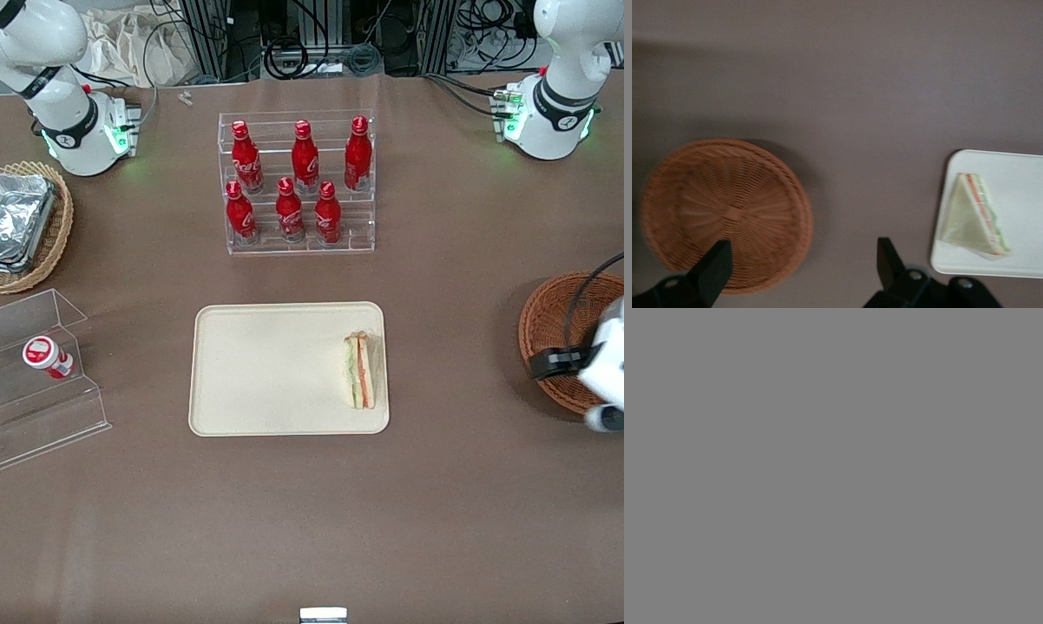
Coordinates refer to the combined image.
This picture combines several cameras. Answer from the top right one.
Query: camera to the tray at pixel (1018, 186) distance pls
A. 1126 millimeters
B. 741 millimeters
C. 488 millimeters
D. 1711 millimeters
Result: C.
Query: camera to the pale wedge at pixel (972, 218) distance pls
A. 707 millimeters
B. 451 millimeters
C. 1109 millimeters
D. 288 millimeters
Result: B.
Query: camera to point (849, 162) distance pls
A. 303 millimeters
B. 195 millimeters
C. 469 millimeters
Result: C.
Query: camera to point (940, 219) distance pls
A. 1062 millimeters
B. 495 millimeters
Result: B.
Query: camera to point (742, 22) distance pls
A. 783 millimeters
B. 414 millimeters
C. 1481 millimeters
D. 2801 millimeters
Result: B.
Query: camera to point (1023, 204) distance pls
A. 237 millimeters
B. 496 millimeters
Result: B.
